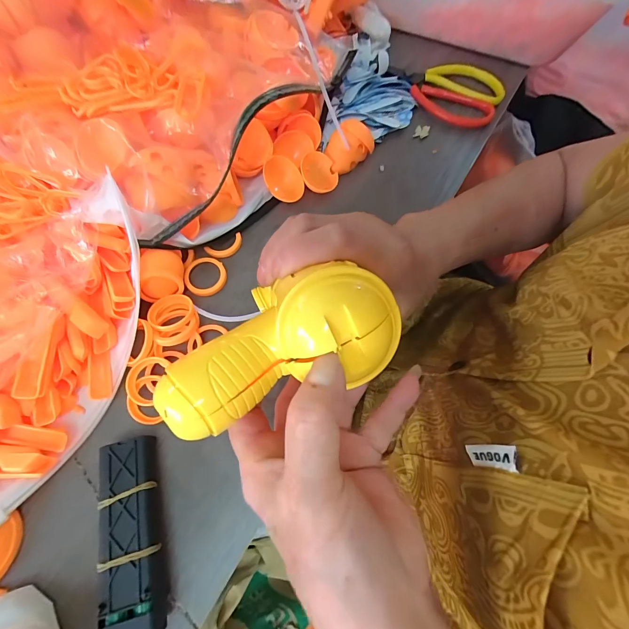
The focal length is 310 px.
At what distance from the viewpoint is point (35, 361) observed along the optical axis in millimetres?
215

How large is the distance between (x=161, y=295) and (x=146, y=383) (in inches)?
2.72

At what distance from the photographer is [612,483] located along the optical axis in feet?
0.354

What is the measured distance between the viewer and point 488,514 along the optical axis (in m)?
0.143

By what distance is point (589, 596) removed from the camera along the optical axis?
3.98 inches

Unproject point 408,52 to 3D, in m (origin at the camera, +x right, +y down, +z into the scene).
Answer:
(0.111, -0.309, 0.369)

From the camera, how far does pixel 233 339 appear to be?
0.143 meters

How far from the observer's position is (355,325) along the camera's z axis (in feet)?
0.426

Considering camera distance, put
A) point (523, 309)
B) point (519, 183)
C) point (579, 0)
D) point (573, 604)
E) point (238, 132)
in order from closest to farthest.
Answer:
point (573, 604), point (523, 309), point (238, 132), point (519, 183), point (579, 0)

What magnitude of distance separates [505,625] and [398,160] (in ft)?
1.125

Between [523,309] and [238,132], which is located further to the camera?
[238,132]

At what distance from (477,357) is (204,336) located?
20.6 centimetres

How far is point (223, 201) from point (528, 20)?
36.7 centimetres

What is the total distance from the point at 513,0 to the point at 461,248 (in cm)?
30.0

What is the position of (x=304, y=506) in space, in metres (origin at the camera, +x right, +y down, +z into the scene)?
(-0.003, 0.065, 0.106)

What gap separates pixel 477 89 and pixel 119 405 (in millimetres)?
476

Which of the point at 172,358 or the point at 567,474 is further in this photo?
the point at 172,358

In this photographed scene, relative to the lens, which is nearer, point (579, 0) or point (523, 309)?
point (523, 309)

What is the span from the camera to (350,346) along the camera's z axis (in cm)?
13.3

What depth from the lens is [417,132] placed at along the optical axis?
33.2 centimetres

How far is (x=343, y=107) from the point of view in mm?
323

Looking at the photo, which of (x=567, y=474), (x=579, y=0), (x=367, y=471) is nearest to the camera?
(x=567, y=474)

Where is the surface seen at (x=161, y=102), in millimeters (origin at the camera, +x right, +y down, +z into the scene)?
(-119, -166, 244)
